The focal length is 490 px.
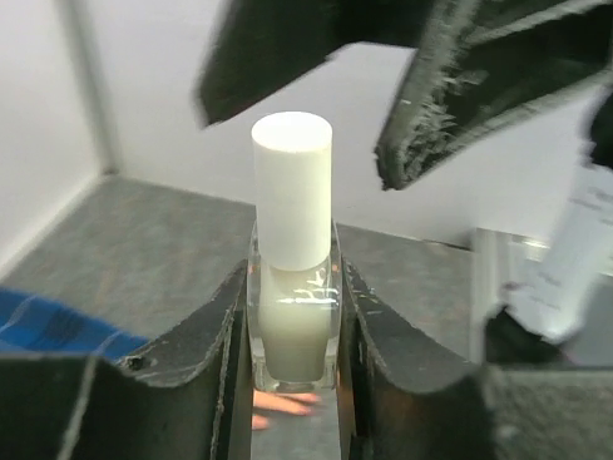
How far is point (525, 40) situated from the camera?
4.93 inches

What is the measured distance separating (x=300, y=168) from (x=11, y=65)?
2.657 feet

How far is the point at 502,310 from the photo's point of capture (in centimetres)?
57.5

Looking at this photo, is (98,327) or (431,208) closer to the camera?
(98,327)

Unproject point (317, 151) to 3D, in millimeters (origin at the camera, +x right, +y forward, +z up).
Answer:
(2, 91, 15)

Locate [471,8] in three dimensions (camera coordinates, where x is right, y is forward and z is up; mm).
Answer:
(37, 107, 50)

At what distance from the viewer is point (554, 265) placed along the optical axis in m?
0.50

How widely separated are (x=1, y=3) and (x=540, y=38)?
794mm

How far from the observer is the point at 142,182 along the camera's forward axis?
3.132 feet

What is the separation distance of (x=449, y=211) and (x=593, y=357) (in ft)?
1.04

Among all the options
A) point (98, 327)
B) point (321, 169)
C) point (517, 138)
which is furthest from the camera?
point (517, 138)

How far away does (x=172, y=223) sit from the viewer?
2.837 feet

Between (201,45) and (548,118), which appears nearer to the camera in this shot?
(548,118)

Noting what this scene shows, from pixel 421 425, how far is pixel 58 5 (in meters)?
0.93

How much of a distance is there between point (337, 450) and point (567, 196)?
54.8 cm

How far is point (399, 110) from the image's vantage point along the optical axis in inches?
4.30

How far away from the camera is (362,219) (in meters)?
0.92

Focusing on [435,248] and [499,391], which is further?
[435,248]

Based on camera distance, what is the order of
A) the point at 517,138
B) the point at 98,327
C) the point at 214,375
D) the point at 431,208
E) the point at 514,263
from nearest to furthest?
the point at 214,375
the point at 98,327
the point at 517,138
the point at 514,263
the point at 431,208

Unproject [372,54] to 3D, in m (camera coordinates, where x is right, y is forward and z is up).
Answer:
(0.100, 0.725, 0.263)

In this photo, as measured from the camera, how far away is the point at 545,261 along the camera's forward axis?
512 mm

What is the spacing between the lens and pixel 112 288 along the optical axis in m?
0.75

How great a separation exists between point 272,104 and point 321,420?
19.70 inches
